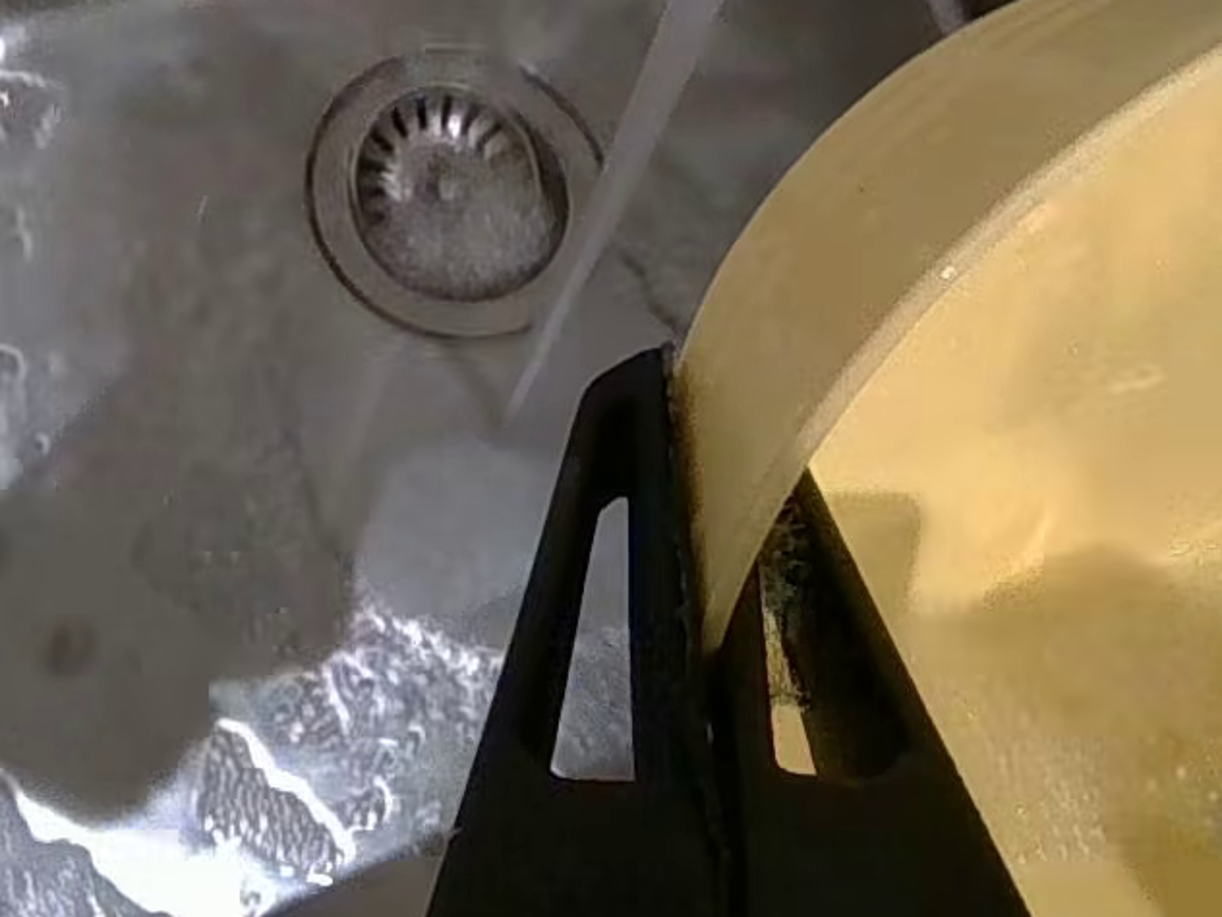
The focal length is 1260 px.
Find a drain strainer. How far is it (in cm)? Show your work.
Position in the image: (449, 159)
Edges: (396, 323), (491, 58)
Span in pixels = √((491 − 396)² + (323 − 58)²) = 282 px
Physical span ≈ 11.3 cm
Depth = focal length × physical span ÷ span in pixels = 1260 × 11.3 ÷ 282 = 50.5 cm
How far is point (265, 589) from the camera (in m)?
0.438
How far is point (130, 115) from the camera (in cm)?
45.5
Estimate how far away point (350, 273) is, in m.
0.464
